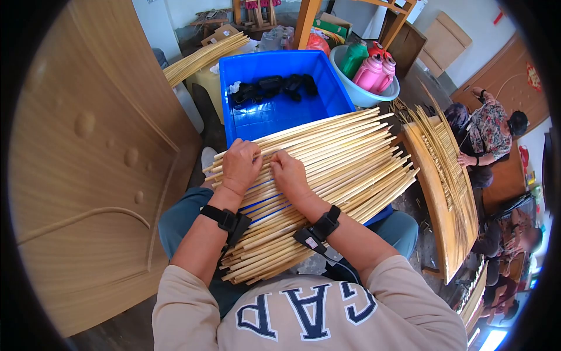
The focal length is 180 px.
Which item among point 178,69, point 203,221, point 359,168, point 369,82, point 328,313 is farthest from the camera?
point 369,82

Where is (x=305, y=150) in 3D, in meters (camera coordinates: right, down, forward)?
(0.058, -0.055, 0.433)

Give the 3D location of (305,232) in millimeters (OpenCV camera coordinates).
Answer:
(45, 114, 330)

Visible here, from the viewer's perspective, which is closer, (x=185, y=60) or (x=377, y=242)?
(x=377, y=242)

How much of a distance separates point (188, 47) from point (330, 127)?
1.253 meters

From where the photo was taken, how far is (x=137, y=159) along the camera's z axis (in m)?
0.378

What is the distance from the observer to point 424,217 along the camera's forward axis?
0.877m

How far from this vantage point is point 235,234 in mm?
337

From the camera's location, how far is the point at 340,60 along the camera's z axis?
909 mm

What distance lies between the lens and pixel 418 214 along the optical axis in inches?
34.50

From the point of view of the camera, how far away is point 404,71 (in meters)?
1.150

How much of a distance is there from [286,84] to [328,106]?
7.69 inches

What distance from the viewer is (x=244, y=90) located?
0.652 metres

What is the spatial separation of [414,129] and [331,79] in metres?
0.537

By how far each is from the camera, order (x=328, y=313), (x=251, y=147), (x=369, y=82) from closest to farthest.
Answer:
(x=328, y=313)
(x=251, y=147)
(x=369, y=82)

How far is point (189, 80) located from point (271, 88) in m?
0.387

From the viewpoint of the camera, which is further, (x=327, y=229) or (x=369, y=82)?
(x=369, y=82)

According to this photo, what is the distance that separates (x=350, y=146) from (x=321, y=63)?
1.272 feet

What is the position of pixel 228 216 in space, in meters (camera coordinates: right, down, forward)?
(-0.095, 0.078, 0.304)

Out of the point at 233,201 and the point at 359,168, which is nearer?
the point at 233,201

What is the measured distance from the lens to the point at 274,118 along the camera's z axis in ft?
2.085

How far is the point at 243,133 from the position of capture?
1.998 ft

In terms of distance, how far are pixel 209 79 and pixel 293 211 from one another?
1.999ft
